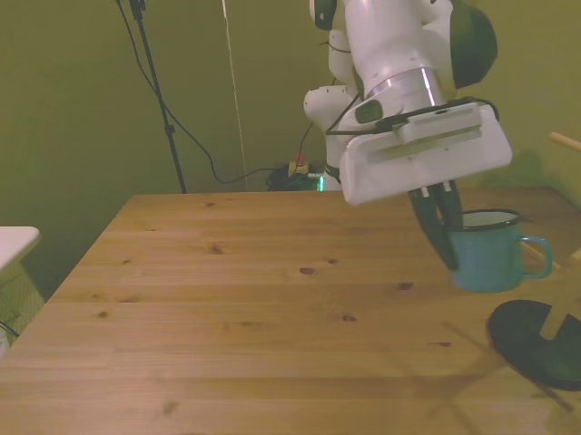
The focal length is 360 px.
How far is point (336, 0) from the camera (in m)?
0.748
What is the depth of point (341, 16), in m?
0.773
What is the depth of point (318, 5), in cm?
76.1
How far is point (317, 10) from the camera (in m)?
0.769
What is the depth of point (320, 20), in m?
0.784
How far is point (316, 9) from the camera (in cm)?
76.9
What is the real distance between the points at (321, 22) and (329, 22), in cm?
1.6
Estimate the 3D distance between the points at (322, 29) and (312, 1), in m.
0.063
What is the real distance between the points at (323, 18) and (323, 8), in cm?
2.1
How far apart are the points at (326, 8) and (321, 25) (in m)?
0.044
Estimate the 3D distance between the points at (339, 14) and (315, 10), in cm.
5.4
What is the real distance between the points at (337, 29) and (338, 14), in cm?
4.3
